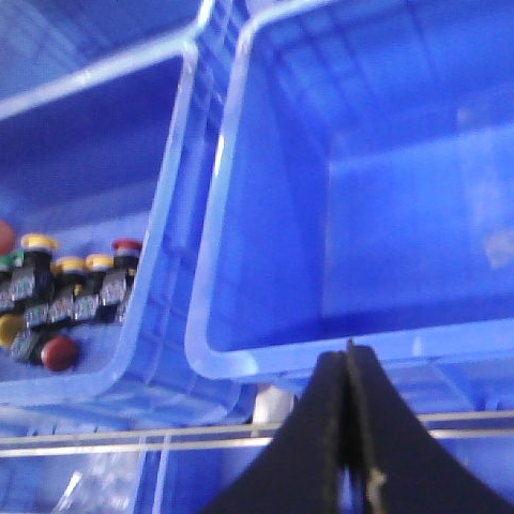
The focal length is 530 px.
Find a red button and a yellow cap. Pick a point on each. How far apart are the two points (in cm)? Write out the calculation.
Red button: at (58, 353), depth ≈ 56.7 cm
Yellow cap: at (32, 240), depth ≈ 61.7 cm
Gap in the image plane ≈ 13.4 cm
Depth gap = 61.7 − 56.7 = 5.0 cm
Distance = √(gap in the image plane² + depth gap²) = √(13.4² + 5.0²) = 14.3 cm
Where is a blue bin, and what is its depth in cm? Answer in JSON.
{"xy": [446, 190], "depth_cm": 50.1}
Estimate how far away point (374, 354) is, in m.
0.109
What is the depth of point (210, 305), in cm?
33.5
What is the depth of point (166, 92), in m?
0.538
